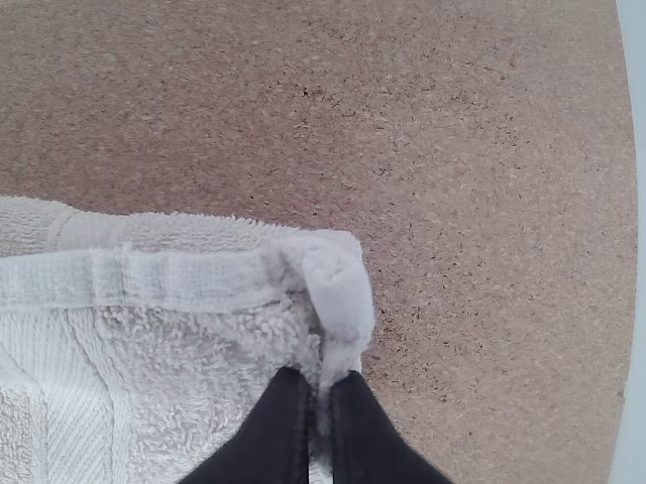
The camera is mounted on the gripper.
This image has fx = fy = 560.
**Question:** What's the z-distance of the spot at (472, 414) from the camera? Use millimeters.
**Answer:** 175

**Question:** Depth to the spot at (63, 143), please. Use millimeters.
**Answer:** 165

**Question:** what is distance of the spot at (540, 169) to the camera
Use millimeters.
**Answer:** 181

